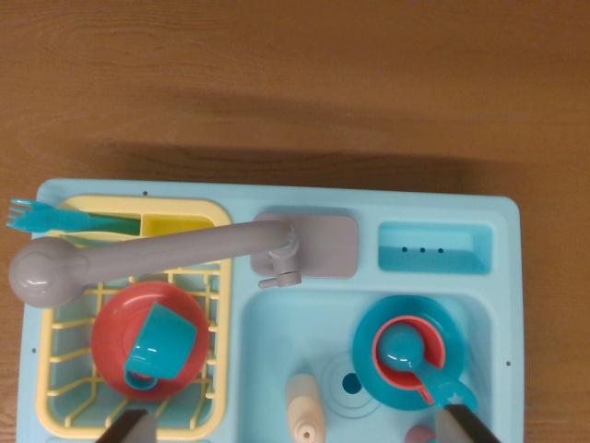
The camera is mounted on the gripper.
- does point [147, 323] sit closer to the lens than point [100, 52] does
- Yes.
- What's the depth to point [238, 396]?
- 0.445 m.
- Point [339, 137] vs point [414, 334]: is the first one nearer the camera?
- No.
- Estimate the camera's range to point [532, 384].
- 0.550 m.
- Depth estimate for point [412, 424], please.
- 0.503 m.
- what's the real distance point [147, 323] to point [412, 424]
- 0.248 m.
